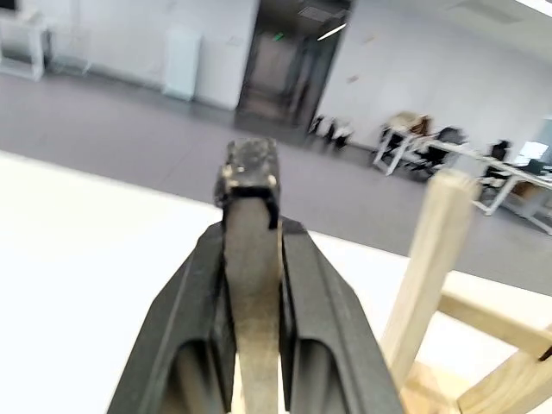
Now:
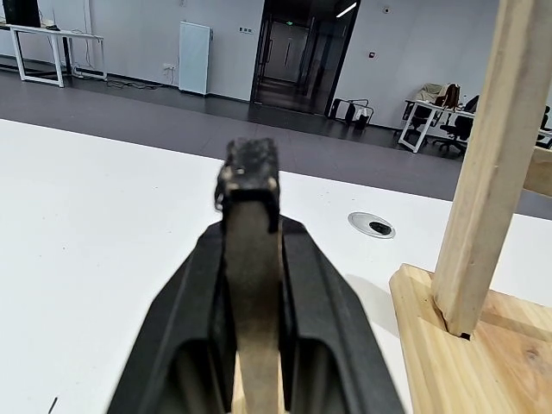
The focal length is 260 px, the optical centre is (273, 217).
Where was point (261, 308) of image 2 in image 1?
on the gripper
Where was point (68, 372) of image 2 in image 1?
out of view
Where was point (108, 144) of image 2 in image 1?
[116, 199]
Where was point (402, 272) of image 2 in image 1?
hidden
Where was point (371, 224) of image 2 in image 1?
hidden
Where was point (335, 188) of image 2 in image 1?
hidden
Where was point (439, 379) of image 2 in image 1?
out of view
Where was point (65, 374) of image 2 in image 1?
out of view
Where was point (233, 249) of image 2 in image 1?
on the gripper
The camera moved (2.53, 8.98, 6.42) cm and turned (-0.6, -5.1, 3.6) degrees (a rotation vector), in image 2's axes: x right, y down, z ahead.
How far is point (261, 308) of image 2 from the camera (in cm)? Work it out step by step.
In image 1: it moves with the camera, so can't triangulate
Depth ≈ 6.8 cm
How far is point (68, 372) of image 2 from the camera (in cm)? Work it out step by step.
In image 1: out of view, so can't triangulate
Depth ≈ 13.6 cm
